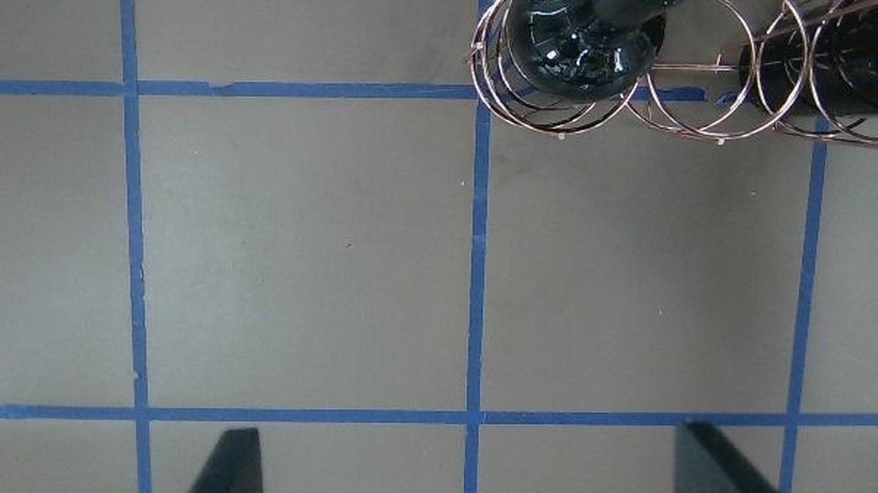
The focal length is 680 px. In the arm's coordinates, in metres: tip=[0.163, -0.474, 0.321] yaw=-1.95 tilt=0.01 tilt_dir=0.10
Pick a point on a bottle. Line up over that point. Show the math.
Bottle: at (587, 21)
Going straight down, the gripper lands at: (434, 233)
Gap right in the image ≈ 0.060 m
Gap up in the image ≈ 0.117 m
Image right, in the arm's axes = (cos(yaw), sin(yaw)) = (cos(-1.95), sin(-1.95)) = (-0.370, -0.929)
Image up, in the arm's axes = (-sin(yaw), cos(yaw)) = (0.929, -0.370)
Move = gap right × image right + gap up × image up = 0.060 × (-0.370, -0.929) + 0.117 × (0.929, -0.370) = (0.086, -0.099) m
New position = tip + move = (0.163, -0.474) + (0.086, -0.099) = (0.249, -0.573) m
Length of the move = √(0.086² + (-0.099)²) = 0.131 m
Lined up already (within 0.02 m)? 0.131 ≥ 0.02, so no
